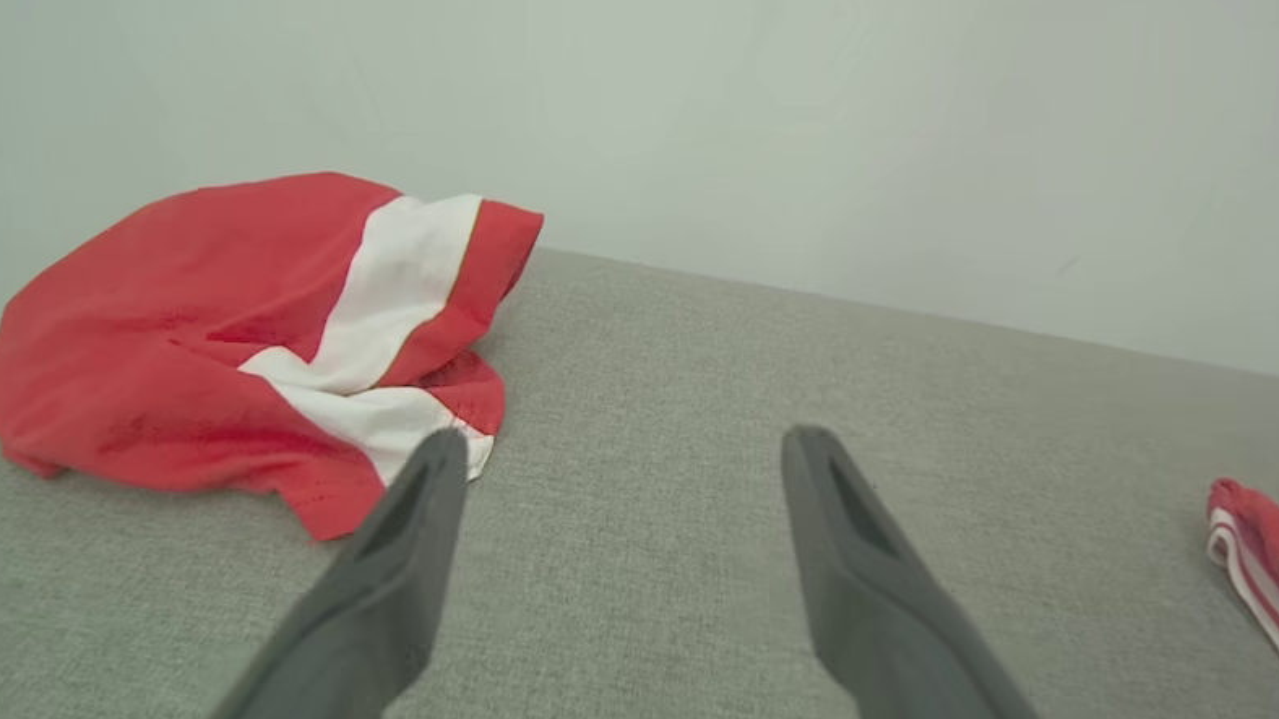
### Before I go further, how long is the garment seen at (234, 351)? I need it in inches.
7.6 inches.

### Distance of the garment seen at (234, 351) from the lens? I need it in inches.
9.9 inches.

